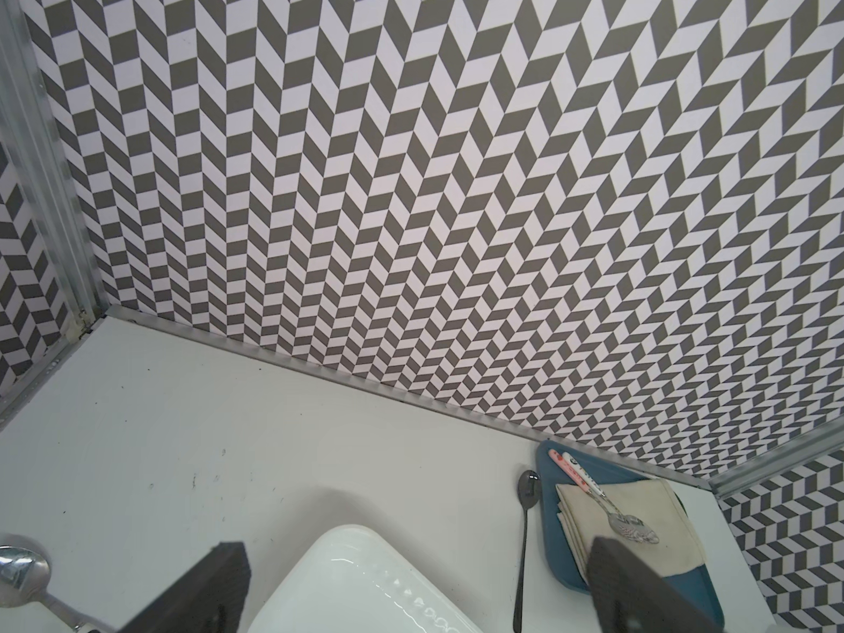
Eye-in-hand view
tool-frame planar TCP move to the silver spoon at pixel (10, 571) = left 13.5 inches, down 8.9 inches
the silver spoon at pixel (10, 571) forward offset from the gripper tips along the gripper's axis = 5.3 inches
